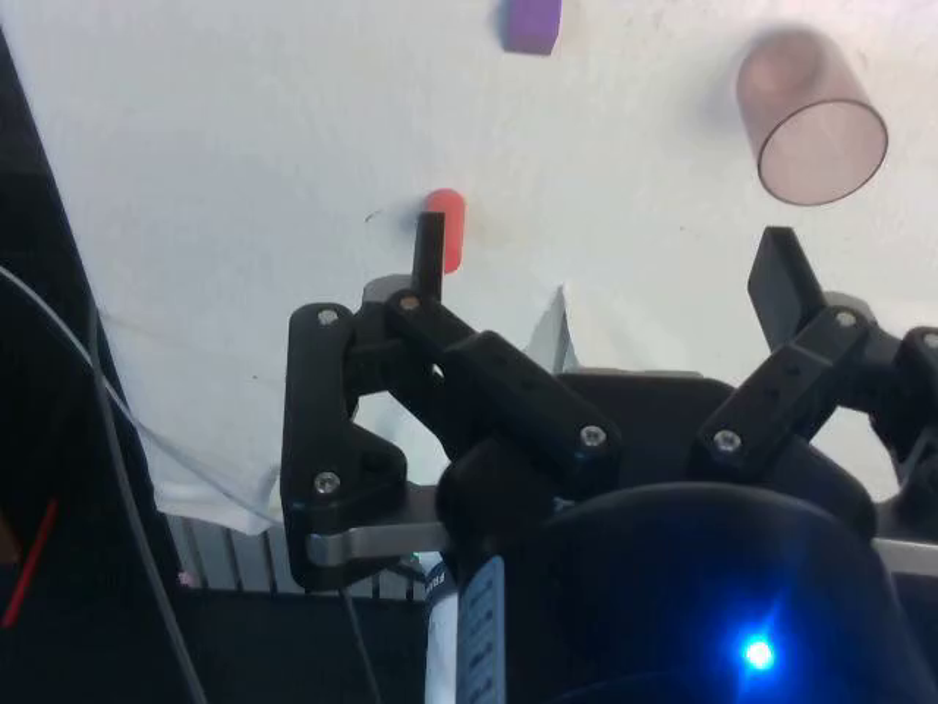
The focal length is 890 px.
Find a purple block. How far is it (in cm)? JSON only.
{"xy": [532, 33], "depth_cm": 50.9}
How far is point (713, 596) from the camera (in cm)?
10.7
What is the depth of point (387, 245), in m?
0.664
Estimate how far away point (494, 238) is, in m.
0.656
